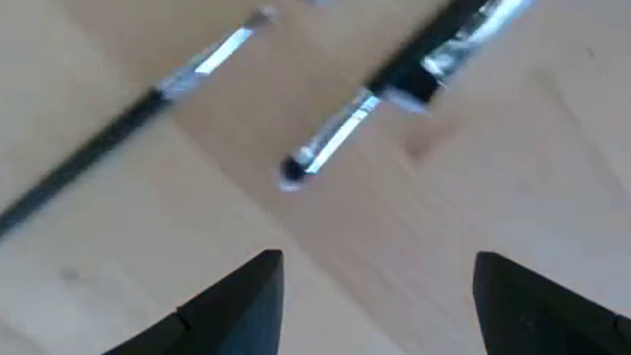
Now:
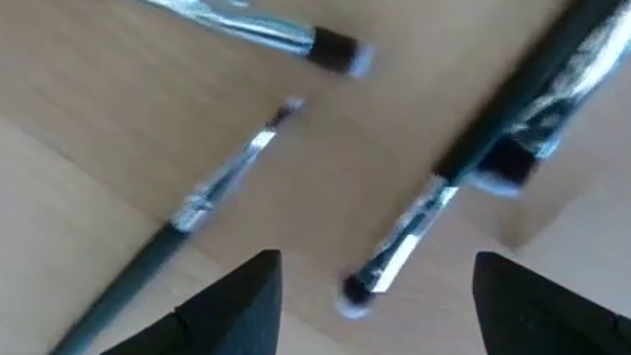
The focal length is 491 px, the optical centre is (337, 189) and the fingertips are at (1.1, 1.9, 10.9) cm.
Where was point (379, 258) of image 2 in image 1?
[314, 146]
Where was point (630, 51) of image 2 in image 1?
[513, 20]
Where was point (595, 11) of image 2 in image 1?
out of view
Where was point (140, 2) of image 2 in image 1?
out of view
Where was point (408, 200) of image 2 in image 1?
[342, 103]
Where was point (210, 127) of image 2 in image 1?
[201, 19]
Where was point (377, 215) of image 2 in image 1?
[317, 112]
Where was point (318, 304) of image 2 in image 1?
[260, 181]
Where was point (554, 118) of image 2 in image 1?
[456, 59]
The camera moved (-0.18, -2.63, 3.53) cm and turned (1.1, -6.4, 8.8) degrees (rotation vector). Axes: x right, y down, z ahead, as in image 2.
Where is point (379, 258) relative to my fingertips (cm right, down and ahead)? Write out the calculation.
In image 1: (314, 146)
Lens distortion: small
With the camera's turn undone = (314, 146) rotated by (-1.1, 6.4, -8.8) degrees = (363, 155)
Parallax in y = 155 - 258 = -103 px
Pixels from centre = 155 - 189 = -34 px
Depth = (focal length · move down - pixels from centre · move ahead) / parallax = (491 · (-2.63) - (-34) · 3.53) / (-103) = (-1291.33 - (-120.02)) / (-103) = -1171.31 / (-103) = 11.4 cm
Right of the camera = (x - centre x) · depth / focal length = (379 - 337) · 11.4 / 491 = 1.0 cm
Down from the camera = (y - centre y) · depth / focal length = (258 - 189) · 11.4 / 491 = 1.6 cm
Offset = (right, down, depth) - fingertips = (1.0, 1.6, 11.4) - (1.1, 1.9, 10.9) = (-0.1, -0.3, 0.5) cm
Is that point where the fingertips would close? maybe
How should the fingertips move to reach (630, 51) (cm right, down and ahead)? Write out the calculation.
In image 1: (513, 20)
Lens distortion: small
With the camera's turn undone = (513, 20) rotated by (-1.1, 6.4, -8.8) degrees = (547, -7)
Parallax in x = 547 - 630 = -83 px
Pixels from centre = 547 - 337 = 210 px
Depth = (focal length · move right - pixels from centre · move ahead) / parallax = (491 · (-0.18) - 210 · 3.53) / (-83) = (-88.38 - 741.3) / (-83) = -829.68 / (-83) = 10.0 cm
Right of the camera = (x - centre x) · depth / focal length = (630 - 337) · 10.0 / 491 = 6.0 cm
Down from the camera = (y - centre y) · depth / focal length = (51 - 189) · 10.0 / 491 = -2.8 cm
Offset = (right, down, depth) - fingertips = (6.0, -2.8, 10.0) - (1.1, 1.9, 10.9) = (4.9, -4.7, -0.9) cm
Is that point where the fingertips would close? no
